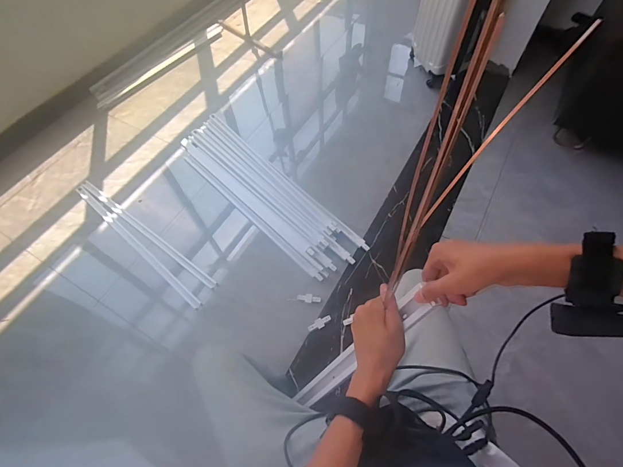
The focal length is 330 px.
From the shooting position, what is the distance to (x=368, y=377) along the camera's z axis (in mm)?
406

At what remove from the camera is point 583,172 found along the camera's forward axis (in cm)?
151.7

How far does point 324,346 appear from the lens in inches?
45.43

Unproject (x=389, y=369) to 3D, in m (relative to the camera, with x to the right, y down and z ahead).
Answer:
(0.099, 0.173, 0.414)

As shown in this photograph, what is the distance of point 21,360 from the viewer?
1253 millimetres

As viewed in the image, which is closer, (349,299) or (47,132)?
(349,299)

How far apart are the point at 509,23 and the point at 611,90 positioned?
661 millimetres

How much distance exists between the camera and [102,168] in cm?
164.6

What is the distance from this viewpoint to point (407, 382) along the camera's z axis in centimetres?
55.2

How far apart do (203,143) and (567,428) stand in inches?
72.32

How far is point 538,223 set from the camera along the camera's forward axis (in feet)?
4.54

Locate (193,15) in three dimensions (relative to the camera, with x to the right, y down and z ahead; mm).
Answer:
(-782, -1441, 2157)

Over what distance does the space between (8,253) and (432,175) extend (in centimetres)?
194.1

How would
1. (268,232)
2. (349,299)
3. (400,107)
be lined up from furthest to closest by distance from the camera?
(400,107)
(268,232)
(349,299)

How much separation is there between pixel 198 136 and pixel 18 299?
1.05 metres

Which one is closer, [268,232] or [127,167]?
[268,232]

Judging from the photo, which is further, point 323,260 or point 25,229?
point 25,229

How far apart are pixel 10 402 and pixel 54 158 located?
3.672 ft

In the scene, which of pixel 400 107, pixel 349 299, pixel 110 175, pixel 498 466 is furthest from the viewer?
pixel 400 107

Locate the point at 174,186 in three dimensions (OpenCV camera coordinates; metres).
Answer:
(-0.676, -0.230, 1.607)

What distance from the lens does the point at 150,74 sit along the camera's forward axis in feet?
6.77

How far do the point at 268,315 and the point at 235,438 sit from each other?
0.70m

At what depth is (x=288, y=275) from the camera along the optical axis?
130.3 centimetres
